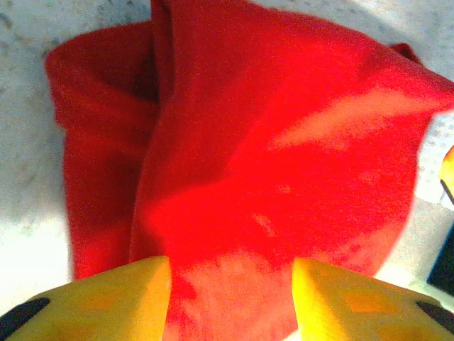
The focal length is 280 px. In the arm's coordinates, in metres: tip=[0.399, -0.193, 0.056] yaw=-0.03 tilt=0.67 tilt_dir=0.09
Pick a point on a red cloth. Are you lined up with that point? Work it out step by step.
Red cloth: pixel (216, 167)
Going straight down, the gripper lands at: (170, 215)
Error right in the picture ≈ 0.023 m
Error up in the picture ≈ 0.019 m
Picture right, in the arm's axes = (cos(yaw), sin(yaw)) = (cos(-0.03), sin(-0.03)) = (1.000, -0.030)
Picture up, in the arm's axes = (-sin(yaw), cos(yaw)) = (0.030, 1.000)
Move = error right × picture right + error up × picture up = 0.023 × (1.000, -0.030) + 0.019 × (0.030, 1.000) = (0.024, 0.018) m
New position = tip + move = (0.399, -0.193) + (0.024, 0.018) = (0.423, -0.175) m
Length of the move = √(0.024² + 0.018²) = 0.030 m
Lined up (within 0.02 m)? 0.030 ≥ 0.02, so no
